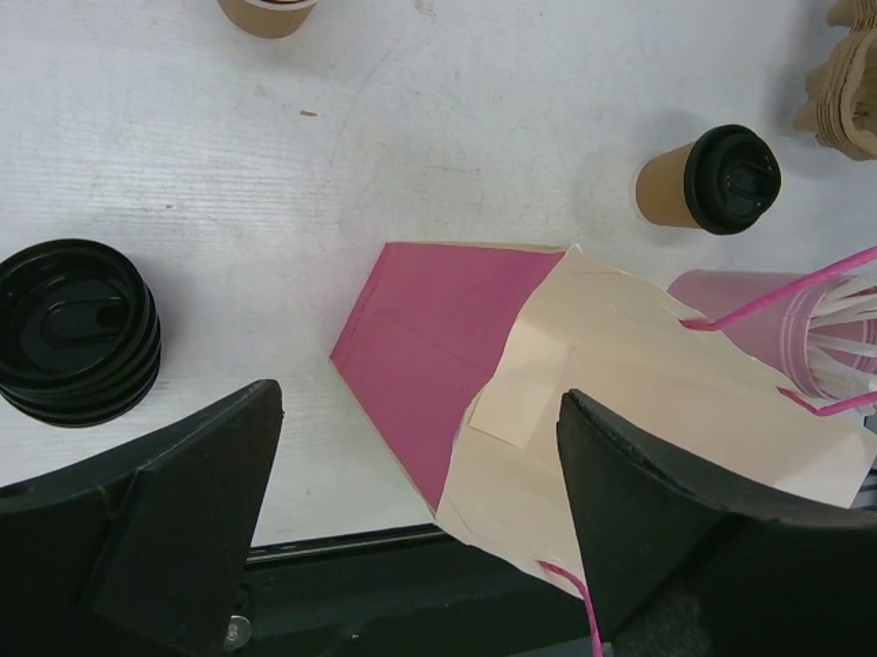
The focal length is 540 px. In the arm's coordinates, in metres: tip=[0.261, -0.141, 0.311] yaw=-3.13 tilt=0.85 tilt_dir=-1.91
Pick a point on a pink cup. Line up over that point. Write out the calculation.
Pink cup: pixel (772, 334)
Spot straight below the gripper: (294, 319)
Gap right in the image ~ 0.361 m
Gap up in the image ~ -0.008 m
Image right, in the arm's axes = (cos(yaw), sin(yaw)) = (cos(-3.13), sin(-3.13)) = (-1.000, -0.012)
Image up, in the arm's axes = (-sin(yaw), cos(yaw)) = (0.012, -1.000)
Move = gap right * image right + gap up * image up = 0.361 * (-1.000, -0.012) + (-0.008) * (0.012, -1.000) = (-0.361, 0.004) m
Target = tip + move = (0.261, -0.141) + (-0.361, 0.004) = (-0.100, -0.137) m
Distance to move = sqrt((-0.361)**2 + 0.004**2) = 0.361 m
Lined up already (within 0.02 m)? 0.361 >= 0.02, so no
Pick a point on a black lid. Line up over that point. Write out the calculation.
Black lid: pixel (732, 170)
Spot straight below the gripper: (294, 319)
Gap right in the image ~ 0.331 m
Gap up in the image ~ 0.123 m
Image right, in the arm's axes = (cos(yaw), sin(yaw)) = (cos(-3.13), sin(-3.13)) = (-1.000, -0.012)
Image up, in the arm's axes = (-sin(yaw), cos(yaw)) = (0.012, -1.000)
Move = gap right * image right + gap up * image up = 0.331 * (-1.000, -0.012) + 0.123 * (0.012, -1.000) = (-0.330, -0.127) m
Target = tip + move = (0.261, -0.141) + (-0.330, -0.127) = (-0.069, -0.268) m
Distance to move = sqrt((-0.330)**2 + (-0.127)**2) = 0.354 m
Lined up already (within 0.02 m)? 0.354 >= 0.02, so no
